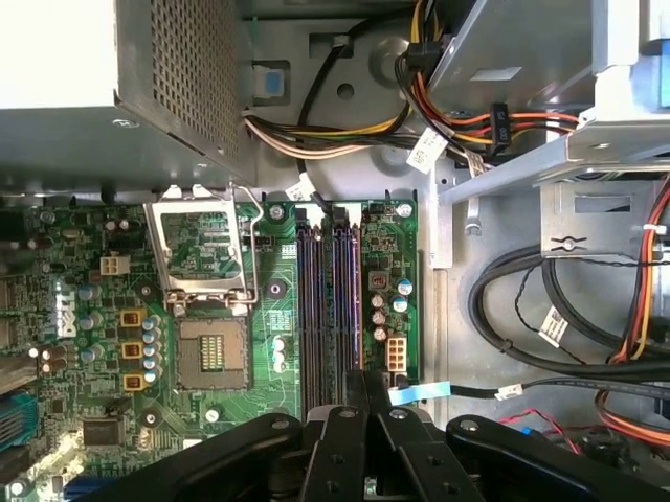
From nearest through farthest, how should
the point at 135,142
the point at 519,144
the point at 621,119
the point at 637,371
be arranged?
the point at 621,119 → the point at 135,142 → the point at 637,371 → the point at 519,144

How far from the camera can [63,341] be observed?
237 millimetres

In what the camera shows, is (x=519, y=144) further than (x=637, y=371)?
Yes

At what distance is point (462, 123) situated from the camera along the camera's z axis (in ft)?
0.678

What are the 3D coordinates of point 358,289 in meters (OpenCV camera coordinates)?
(0.012, 0.018, 0.220)

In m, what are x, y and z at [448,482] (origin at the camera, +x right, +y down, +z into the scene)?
(0.022, 0.044, 0.079)

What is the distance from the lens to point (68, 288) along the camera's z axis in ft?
0.776

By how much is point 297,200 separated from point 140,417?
0.156 m

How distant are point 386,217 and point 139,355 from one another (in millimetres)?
159

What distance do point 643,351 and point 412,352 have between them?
117 millimetres

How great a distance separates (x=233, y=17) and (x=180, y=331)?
0.547 ft

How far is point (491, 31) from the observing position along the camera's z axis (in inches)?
5.40

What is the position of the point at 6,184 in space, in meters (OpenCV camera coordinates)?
(-0.165, -0.036, 0.204)

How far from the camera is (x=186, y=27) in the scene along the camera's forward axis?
13.5 cm

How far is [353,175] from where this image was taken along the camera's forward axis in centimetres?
24.2

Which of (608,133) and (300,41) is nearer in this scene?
(608,133)

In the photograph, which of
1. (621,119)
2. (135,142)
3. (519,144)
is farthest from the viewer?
(519,144)

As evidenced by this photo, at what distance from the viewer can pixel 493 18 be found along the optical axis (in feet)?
0.422

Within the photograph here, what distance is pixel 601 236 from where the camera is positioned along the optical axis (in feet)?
0.623

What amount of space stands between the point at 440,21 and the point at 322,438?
0.567ft

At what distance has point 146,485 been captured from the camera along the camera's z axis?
0.260ft

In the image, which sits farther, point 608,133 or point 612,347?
point 612,347

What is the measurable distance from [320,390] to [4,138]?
180mm
